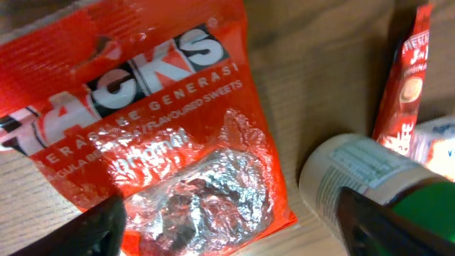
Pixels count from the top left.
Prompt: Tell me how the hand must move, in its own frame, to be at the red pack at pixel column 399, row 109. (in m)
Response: 0.117 m right, 0.018 m up, 0.075 m forward

